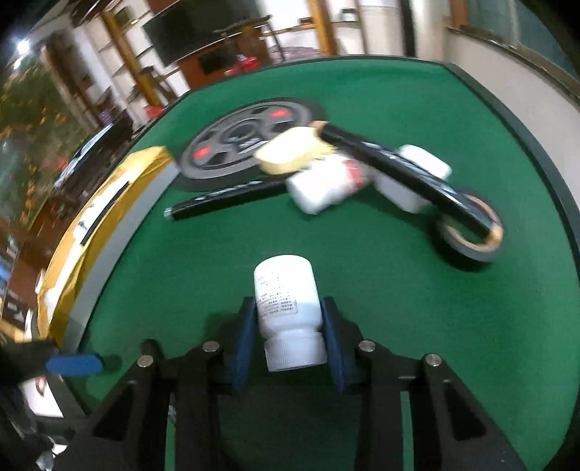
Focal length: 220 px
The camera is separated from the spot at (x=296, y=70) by 458 millimetres.
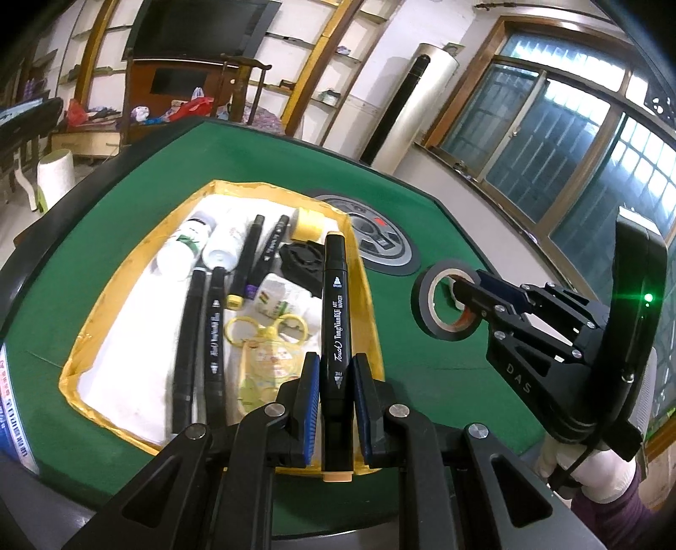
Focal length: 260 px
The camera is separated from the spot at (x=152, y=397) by 124 millimetres.
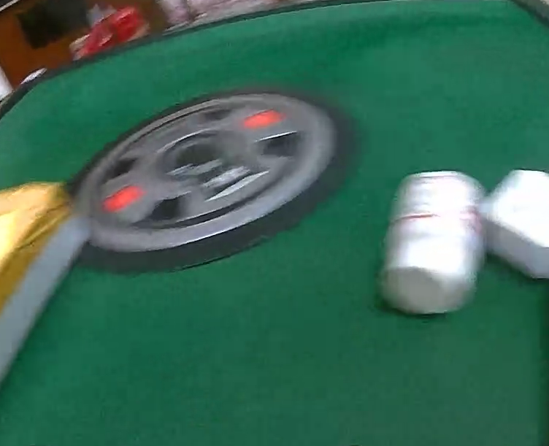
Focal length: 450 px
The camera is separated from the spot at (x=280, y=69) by 445 millimetres.
